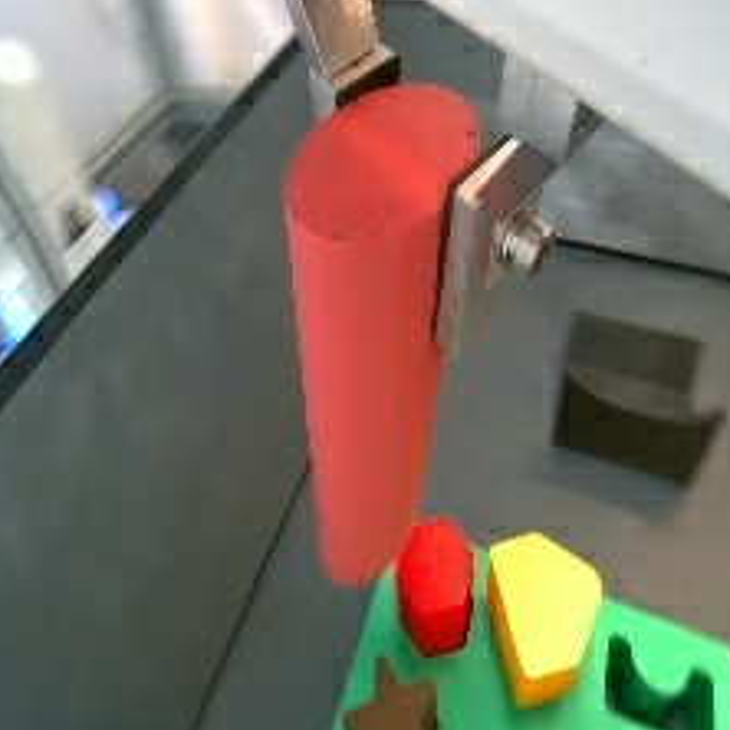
(1) From where this photo was taken, how far away is the spot at pixel column 116, row 281? I need it in millimetres. Digits only.
Solution: 410
(2) From where this photo was taken, how far away is the spot at pixel column 337, row 665? I need it in millimetres. Digits only.
Solution: 393
(3) From where this photo was taken, how far away is the spot at pixel column 228, row 527? I need it in millimetres. Digits only.
Solution: 426
(4) From where this photo was taken, how far away is the spot at pixel column 419, row 632? I need it in millimetres. Digits only.
Solution: 324
(5) From where this photo was taken, how far away is the spot at pixel column 208, row 488? I need it in millimetres. Digits only.
Solution: 422
(6) From where this photo was taken, how far away is the spot at pixel column 665, row 646? I need it in millimetres. Digits only.
Solution: 326
(7) how far away is the spot at pixel column 366, row 261 from the camera in this shot
I need it in millimetres. Digits only.
Solution: 115
